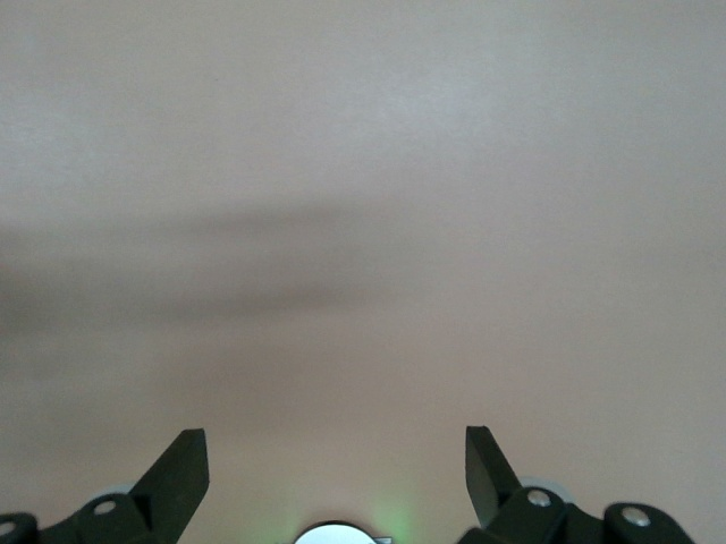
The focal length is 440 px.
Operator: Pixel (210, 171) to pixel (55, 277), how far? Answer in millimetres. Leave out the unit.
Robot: 267
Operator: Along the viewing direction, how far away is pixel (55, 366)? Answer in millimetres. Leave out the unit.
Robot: 633
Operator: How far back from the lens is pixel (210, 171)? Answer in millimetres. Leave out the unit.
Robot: 564
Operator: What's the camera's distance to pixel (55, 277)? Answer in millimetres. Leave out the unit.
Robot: 598
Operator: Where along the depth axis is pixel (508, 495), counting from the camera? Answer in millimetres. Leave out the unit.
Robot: 112
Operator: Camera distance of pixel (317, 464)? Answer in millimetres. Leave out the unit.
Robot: 679
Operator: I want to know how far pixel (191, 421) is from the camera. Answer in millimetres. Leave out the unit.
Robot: 658
